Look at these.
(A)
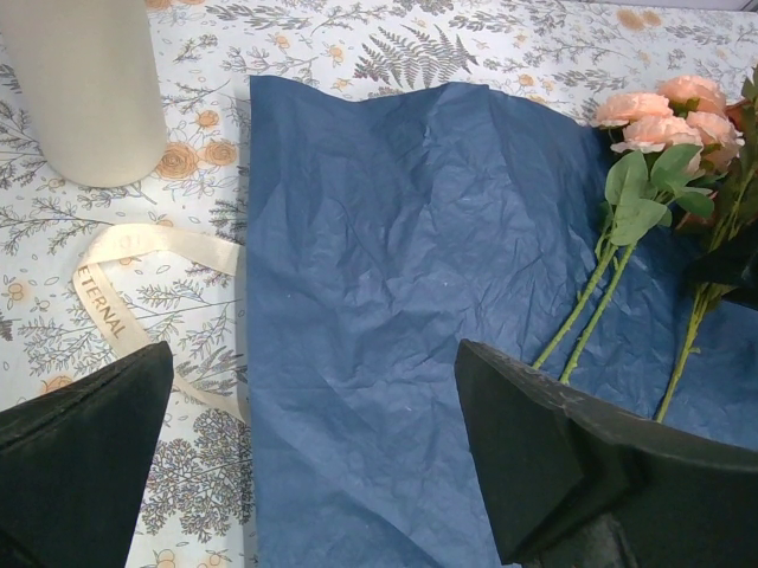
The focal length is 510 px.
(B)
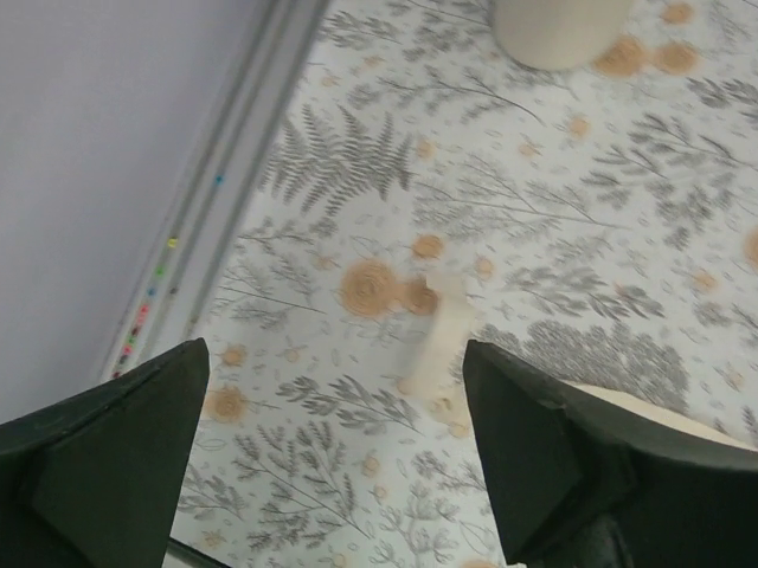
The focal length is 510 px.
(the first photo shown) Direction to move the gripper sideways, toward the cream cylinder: left.
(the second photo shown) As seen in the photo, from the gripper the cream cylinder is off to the right.
